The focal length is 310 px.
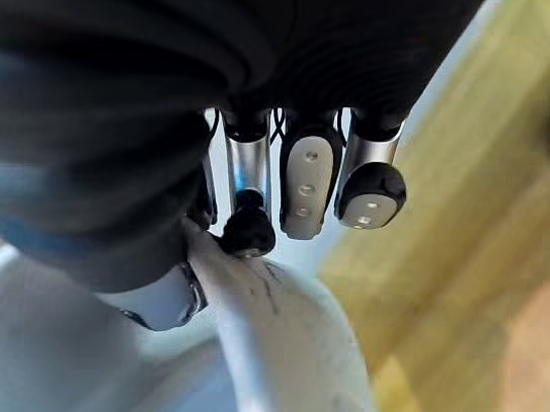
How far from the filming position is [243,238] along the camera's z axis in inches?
4.01

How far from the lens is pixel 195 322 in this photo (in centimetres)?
10.2

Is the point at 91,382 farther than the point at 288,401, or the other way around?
the point at 91,382

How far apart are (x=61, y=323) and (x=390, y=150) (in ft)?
0.411

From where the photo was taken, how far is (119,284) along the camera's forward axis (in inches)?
2.79

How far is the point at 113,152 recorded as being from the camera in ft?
0.168

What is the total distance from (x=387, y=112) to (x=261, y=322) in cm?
6.8

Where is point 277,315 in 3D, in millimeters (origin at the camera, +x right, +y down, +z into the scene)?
(1, 35, 95)

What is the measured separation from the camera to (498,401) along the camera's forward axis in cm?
14.1

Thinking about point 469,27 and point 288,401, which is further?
point 469,27

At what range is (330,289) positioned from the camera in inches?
7.70

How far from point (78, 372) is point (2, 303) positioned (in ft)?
0.110

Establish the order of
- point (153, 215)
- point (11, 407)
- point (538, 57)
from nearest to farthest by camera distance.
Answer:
point (153, 215), point (11, 407), point (538, 57)

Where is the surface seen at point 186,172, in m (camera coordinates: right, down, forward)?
(-0.018, -0.007, 0.065)

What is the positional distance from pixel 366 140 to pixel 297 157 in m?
0.024

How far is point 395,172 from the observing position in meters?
0.106

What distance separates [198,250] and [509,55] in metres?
0.192

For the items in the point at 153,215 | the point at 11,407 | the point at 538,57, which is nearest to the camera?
the point at 153,215

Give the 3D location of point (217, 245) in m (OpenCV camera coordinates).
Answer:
(-0.019, 0.013, 0.098)

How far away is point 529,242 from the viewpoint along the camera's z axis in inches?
6.27

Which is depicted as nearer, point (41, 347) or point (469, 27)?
point (41, 347)

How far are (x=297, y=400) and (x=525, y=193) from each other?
172mm

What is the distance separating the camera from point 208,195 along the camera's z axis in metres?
0.102
